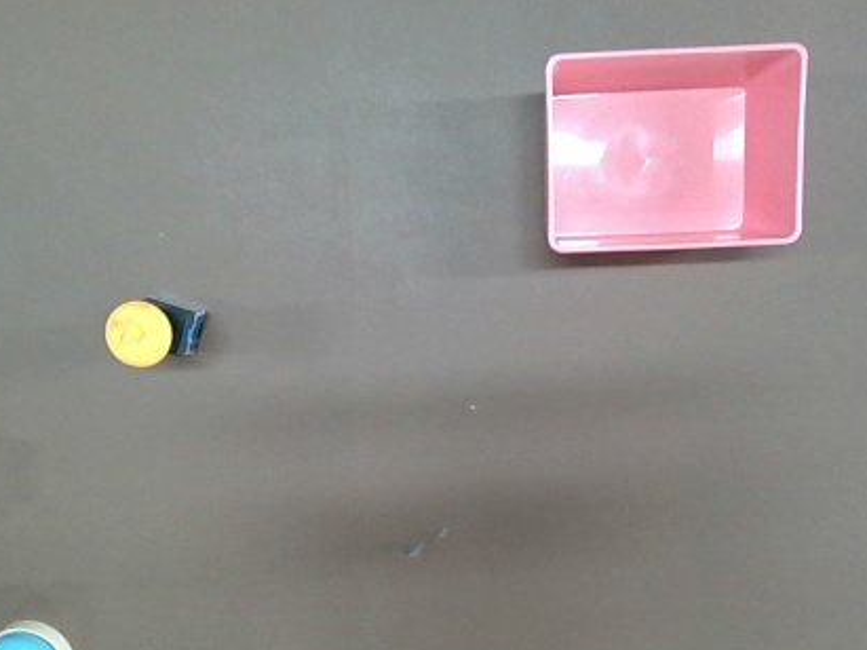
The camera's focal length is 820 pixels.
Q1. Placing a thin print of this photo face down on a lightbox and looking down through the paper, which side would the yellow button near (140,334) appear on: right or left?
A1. Right

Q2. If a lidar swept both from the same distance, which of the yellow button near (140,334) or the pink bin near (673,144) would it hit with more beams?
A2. The pink bin

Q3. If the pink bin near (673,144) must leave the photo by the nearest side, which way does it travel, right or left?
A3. Right

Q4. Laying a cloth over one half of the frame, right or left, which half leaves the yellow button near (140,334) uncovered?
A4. Right

